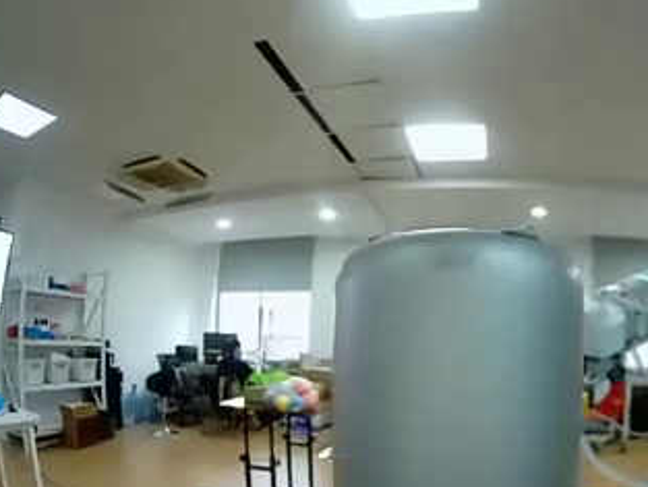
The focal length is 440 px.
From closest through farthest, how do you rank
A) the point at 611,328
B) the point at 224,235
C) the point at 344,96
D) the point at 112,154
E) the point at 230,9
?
the point at 611,328, the point at 230,9, the point at 344,96, the point at 112,154, the point at 224,235

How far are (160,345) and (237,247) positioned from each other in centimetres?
164.0

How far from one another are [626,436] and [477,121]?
3.206 m

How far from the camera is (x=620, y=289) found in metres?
0.501

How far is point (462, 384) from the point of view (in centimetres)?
6.5

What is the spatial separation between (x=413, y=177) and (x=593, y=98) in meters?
1.933

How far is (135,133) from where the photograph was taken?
3324 millimetres

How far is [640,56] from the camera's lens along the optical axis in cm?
183.5

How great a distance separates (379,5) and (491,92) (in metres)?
1.088

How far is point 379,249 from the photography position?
7.9cm

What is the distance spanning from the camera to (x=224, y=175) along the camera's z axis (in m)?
4.239

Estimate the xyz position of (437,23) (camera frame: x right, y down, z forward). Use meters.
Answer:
(0.496, -1.173, 2.055)

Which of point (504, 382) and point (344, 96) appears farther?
point (344, 96)

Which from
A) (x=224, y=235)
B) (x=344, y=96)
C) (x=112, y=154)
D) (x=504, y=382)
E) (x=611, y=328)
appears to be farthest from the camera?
(x=224, y=235)

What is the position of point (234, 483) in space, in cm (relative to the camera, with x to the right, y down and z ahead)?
(-77.5, 171.1, 290.8)

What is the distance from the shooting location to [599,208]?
12.452 feet

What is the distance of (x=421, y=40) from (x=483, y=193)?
2218 mm

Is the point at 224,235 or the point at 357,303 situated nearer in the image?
the point at 357,303

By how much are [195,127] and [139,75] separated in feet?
2.561

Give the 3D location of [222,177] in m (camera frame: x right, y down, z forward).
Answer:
(-1.030, -0.672, 4.280)

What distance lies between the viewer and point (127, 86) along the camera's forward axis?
265.2 cm

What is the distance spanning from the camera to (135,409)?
185.48 inches

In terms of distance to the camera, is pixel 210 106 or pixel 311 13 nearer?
pixel 311 13
